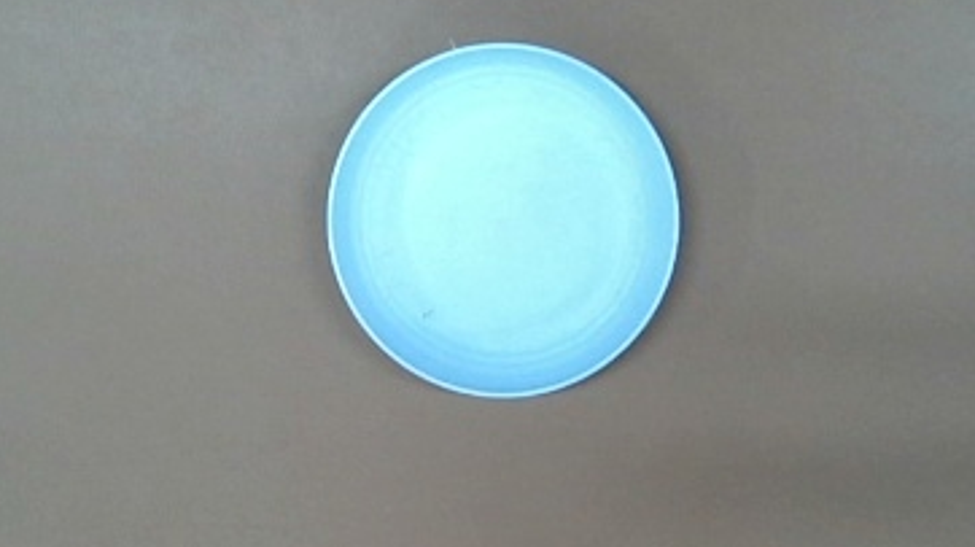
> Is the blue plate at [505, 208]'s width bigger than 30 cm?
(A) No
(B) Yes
A
